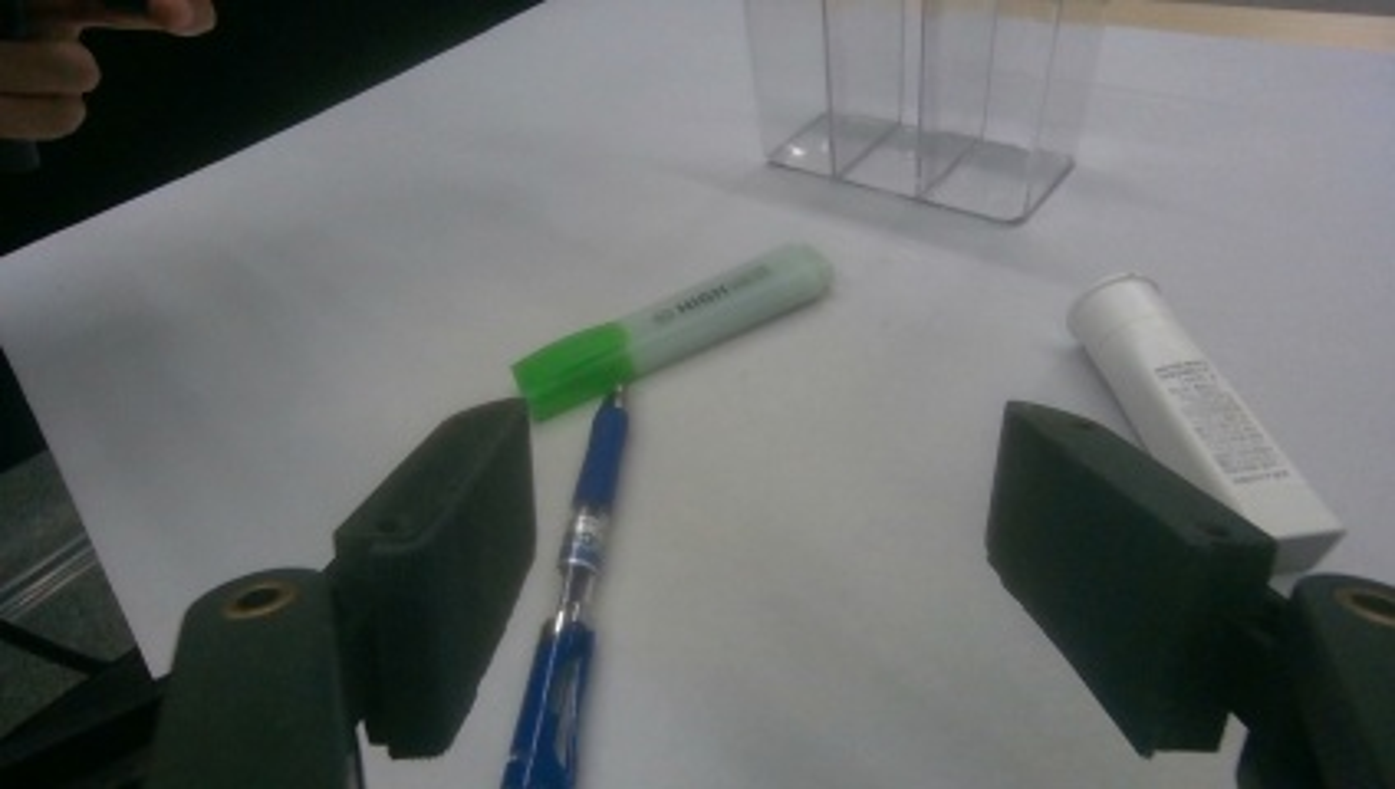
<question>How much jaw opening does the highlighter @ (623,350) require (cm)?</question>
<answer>2.0 cm</answer>
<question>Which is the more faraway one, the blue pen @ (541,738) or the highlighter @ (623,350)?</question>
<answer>The highlighter</answer>
